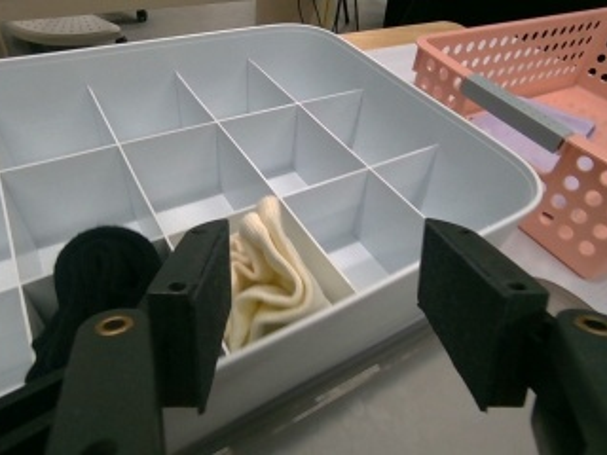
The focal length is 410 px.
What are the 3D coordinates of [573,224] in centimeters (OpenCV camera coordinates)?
(17.1, -0.2, 26.9)

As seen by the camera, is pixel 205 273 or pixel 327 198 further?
pixel 327 198

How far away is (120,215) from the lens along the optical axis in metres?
0.256

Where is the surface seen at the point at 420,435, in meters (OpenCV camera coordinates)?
(0.054, 0.097, 0.194)

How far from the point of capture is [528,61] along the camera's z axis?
1.378ft

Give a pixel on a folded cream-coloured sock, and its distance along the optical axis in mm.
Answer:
(264, 275), 165 mm

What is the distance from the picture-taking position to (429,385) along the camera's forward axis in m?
0.211

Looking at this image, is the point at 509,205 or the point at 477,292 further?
the point at 509,205

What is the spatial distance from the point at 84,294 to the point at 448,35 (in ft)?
1.089

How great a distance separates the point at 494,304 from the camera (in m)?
0.073

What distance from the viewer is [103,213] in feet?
0.815

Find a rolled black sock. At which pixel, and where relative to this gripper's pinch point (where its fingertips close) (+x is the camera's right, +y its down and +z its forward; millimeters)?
[105,272], offset (-75, 9, 28)

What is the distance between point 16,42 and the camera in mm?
1561

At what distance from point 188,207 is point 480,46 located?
0.289m

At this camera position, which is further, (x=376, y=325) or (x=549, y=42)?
(x=549, y=42)

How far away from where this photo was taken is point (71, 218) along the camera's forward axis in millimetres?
239

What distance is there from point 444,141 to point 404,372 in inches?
5.66

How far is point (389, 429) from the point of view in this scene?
0.636ft

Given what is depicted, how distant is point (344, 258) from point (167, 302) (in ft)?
0.649
